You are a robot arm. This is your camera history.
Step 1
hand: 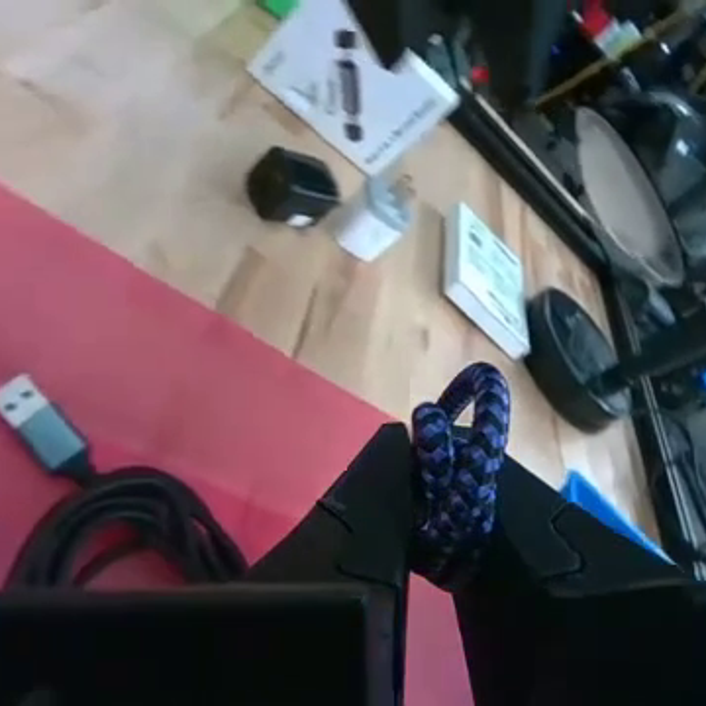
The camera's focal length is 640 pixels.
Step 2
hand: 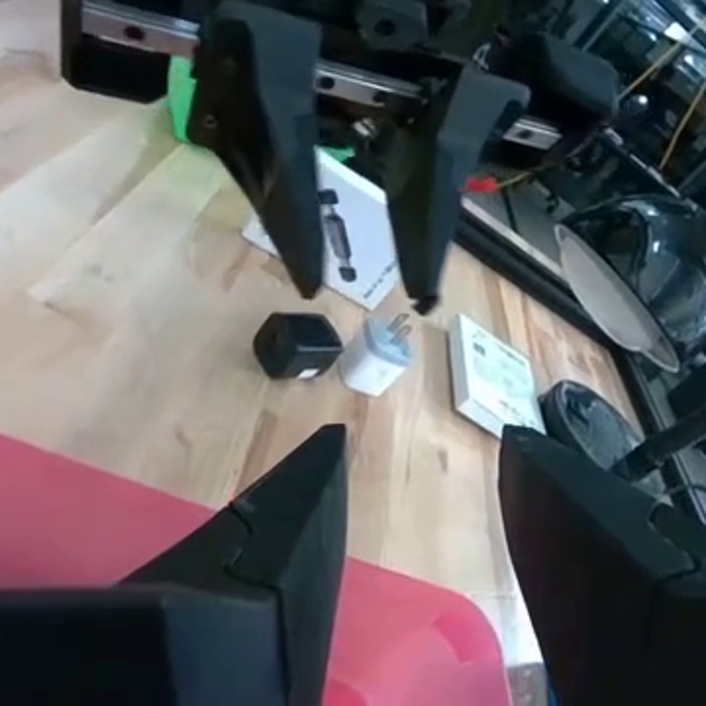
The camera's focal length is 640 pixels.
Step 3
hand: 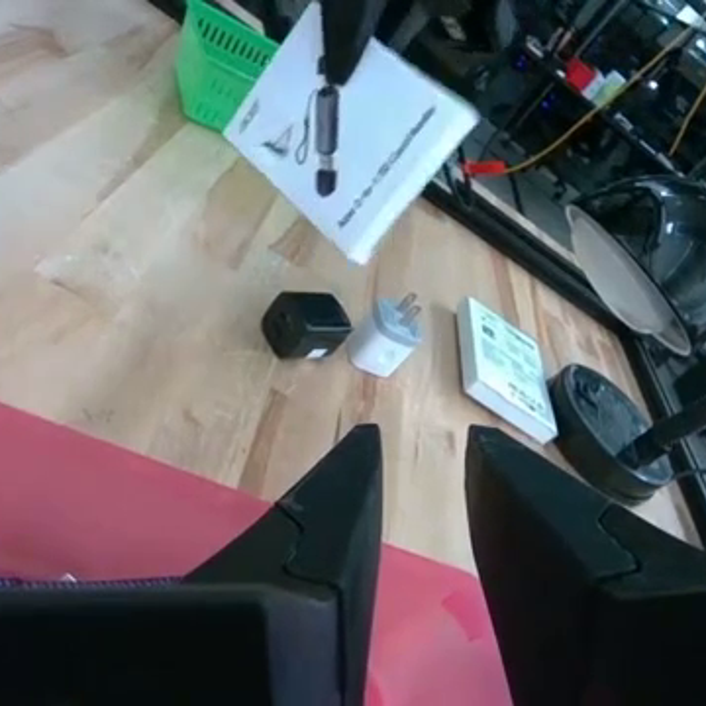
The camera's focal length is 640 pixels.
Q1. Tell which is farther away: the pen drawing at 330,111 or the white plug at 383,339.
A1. the white plug

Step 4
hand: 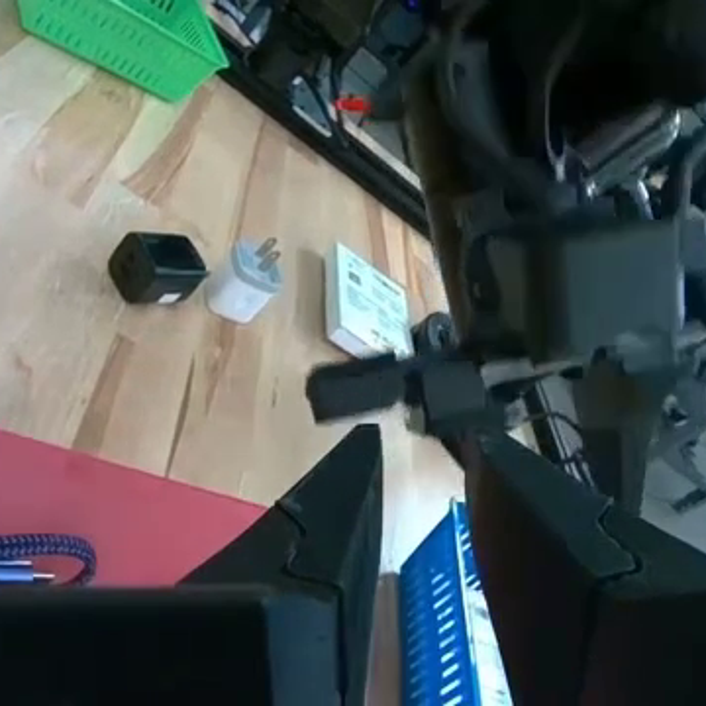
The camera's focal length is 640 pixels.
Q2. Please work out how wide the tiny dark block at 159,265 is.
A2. 5 cm

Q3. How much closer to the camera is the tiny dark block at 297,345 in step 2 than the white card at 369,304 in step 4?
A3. 15 cm

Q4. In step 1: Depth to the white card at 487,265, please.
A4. 50 cm

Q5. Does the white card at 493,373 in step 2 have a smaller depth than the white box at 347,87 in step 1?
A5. no

